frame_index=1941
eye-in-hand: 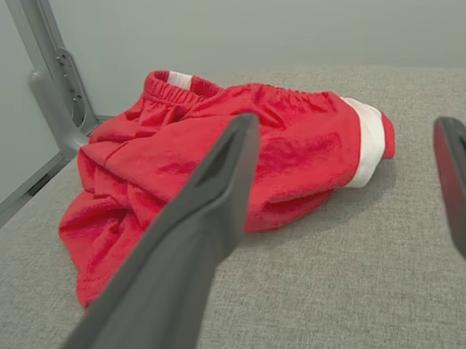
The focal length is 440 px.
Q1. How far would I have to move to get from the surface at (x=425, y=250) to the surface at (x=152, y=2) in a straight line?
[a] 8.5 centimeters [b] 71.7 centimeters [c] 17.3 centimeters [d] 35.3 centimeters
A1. [b] 71.7 centimeters

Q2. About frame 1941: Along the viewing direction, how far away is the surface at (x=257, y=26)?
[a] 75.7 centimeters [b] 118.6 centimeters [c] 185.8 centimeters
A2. [a] 75.7 centimeters

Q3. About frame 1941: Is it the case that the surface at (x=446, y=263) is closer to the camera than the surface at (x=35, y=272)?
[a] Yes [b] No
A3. [a] Yes

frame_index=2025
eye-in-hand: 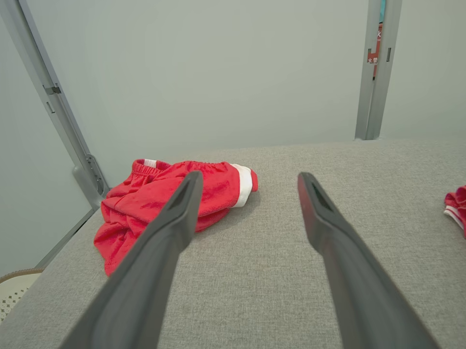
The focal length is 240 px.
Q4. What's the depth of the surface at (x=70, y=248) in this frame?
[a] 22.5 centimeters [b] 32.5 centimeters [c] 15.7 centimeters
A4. [b] 32.5 centimeters

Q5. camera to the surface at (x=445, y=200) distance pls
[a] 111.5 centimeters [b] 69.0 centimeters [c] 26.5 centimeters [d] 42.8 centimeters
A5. [c] 26.5 centimeters

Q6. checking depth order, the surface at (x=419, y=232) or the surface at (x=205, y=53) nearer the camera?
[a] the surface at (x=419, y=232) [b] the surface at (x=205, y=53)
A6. [a] the surface at (x=419, y=232)

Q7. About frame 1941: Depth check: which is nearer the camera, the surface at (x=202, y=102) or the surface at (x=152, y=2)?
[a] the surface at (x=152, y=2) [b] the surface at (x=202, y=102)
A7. [b] the surface at (x=202, y=102)

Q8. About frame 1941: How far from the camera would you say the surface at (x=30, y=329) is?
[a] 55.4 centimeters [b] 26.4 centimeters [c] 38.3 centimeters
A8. [b] 26.4 centimeters

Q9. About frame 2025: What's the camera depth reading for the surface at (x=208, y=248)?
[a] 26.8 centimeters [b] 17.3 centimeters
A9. [a] 26.8 centimeters

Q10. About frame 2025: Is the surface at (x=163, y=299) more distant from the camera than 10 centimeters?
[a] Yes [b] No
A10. [b] No

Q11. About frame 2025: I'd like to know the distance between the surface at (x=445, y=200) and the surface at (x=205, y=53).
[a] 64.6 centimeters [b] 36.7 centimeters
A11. [a] 64.6 centimeters

